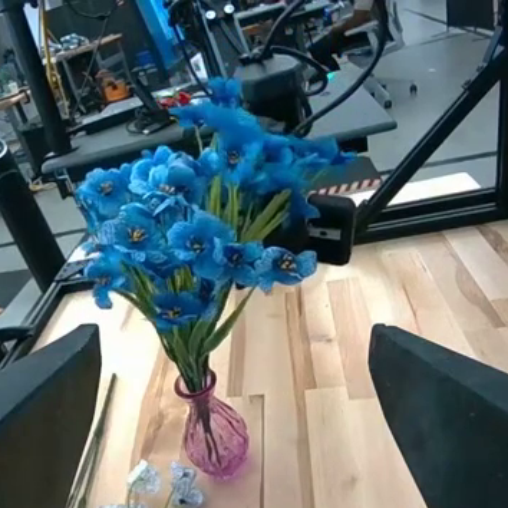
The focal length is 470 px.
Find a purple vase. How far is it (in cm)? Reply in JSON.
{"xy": [214, 439], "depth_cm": 41.1}
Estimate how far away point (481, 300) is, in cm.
54.5
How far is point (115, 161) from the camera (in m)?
1.054
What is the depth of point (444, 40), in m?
5.120
